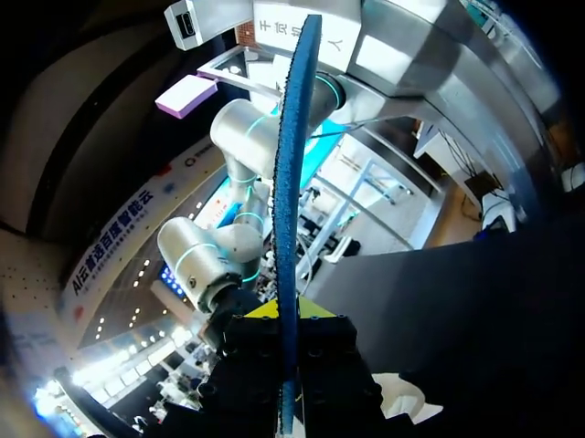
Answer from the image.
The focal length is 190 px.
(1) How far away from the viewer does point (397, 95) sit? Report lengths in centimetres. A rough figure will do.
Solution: 33 centimetres.
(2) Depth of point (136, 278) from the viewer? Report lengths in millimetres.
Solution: 4958 millimetres.
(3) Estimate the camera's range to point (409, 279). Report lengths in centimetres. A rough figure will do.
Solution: 37 centimetres.
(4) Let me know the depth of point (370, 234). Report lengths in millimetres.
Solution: 2846 millimetres.
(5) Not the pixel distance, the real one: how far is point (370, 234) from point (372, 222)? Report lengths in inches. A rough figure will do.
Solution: 14 inches.
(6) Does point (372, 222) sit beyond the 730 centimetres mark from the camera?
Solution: No.
